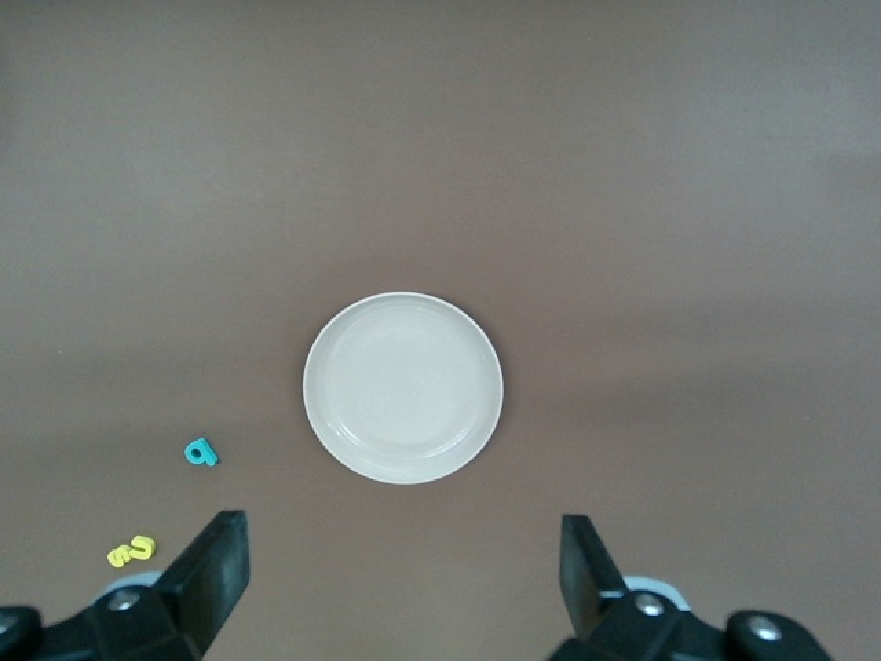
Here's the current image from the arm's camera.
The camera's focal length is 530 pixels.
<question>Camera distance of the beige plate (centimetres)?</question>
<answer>54.9</answer>
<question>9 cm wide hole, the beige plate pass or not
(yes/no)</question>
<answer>no</answer>
